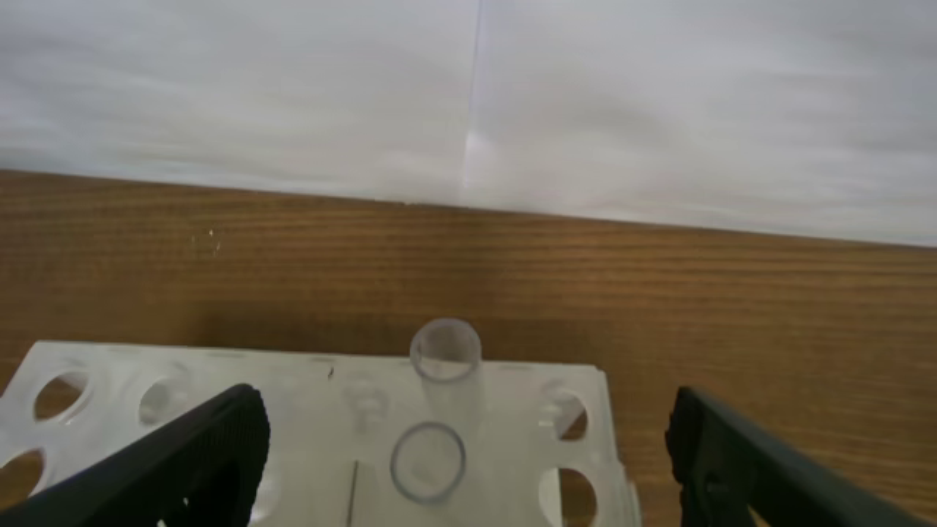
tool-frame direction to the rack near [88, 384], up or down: down
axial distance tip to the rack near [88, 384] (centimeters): 3.6
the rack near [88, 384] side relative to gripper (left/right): left
